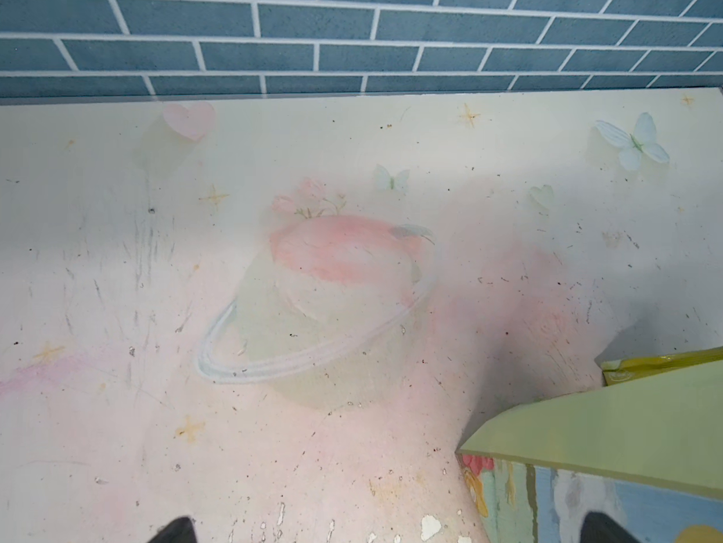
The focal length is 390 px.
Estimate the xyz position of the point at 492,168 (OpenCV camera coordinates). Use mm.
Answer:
(167, -119, 490)

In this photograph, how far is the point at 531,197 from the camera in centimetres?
48.4

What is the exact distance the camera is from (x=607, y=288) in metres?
0.455

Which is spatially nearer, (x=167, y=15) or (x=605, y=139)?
(x=167, y=15)

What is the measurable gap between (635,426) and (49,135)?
1.798 ft

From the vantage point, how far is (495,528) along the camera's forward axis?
0.985ft

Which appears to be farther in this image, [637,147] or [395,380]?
[637,147]

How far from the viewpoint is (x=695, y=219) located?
1.691ft

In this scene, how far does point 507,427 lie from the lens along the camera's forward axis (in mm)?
308

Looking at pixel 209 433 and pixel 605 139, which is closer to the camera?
pixel 209 433

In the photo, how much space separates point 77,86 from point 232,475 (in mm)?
413

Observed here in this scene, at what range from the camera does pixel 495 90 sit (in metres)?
0.547

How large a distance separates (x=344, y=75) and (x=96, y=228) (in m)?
0.311

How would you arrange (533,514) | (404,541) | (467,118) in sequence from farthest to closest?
(467,118)
(404,541)
(533,514)

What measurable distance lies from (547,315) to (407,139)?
257 millimetres

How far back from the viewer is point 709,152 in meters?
0.555

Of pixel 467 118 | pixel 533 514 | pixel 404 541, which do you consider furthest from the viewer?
pixel 467 118

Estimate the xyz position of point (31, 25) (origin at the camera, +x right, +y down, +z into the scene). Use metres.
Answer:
(-0.298, -0.208, 0.394)

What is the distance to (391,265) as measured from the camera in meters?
0.425

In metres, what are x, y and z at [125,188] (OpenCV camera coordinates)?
(-0.234, -0.076, 0.415)

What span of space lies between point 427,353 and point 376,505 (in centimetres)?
14.0

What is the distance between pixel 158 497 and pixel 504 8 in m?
0.566

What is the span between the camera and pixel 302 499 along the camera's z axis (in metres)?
0.336
